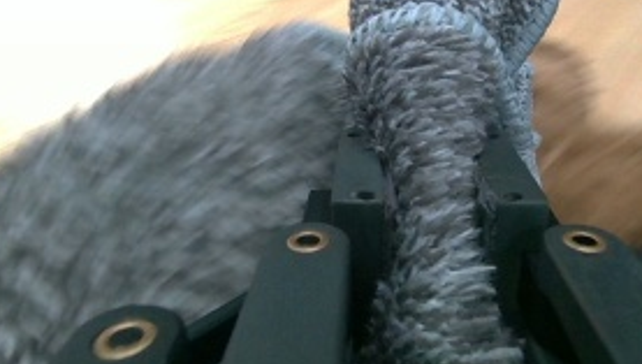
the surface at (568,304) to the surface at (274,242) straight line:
43 millimetres.
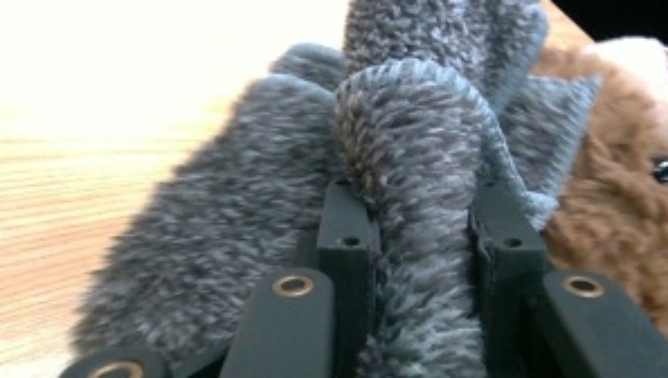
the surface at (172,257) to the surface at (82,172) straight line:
101 millimetres.
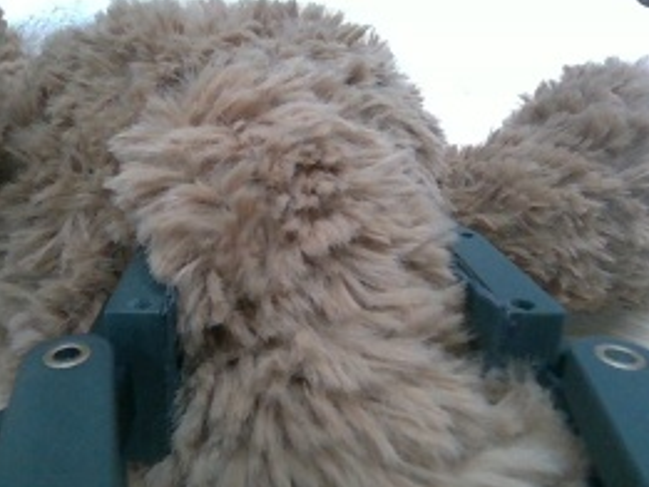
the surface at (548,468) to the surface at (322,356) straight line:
30 millimetres.
